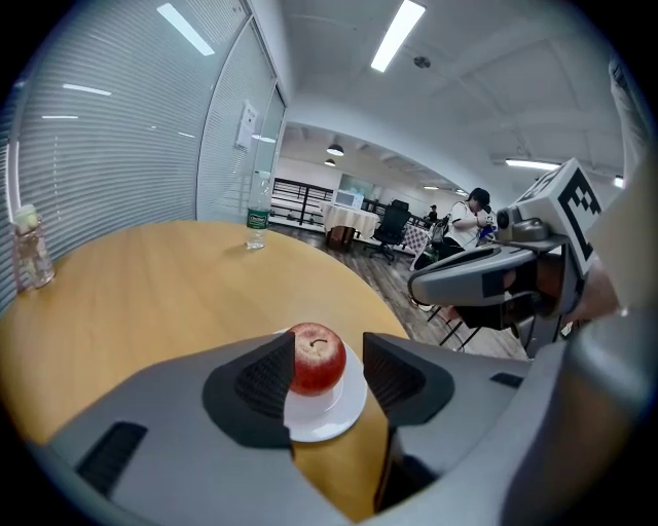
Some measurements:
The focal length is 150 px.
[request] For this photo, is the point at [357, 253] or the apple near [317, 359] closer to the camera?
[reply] I'd say the apple near [317, 359].
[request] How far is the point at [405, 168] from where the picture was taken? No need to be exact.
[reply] Close to 390 centimeters.
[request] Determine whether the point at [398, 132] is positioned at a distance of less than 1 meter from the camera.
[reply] no
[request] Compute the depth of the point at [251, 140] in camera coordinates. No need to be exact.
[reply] The depth is 142 centimeters.
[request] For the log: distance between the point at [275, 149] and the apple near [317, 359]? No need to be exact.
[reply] approx 319 centimeters
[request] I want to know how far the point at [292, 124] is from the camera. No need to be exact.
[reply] About 240 centimeters.
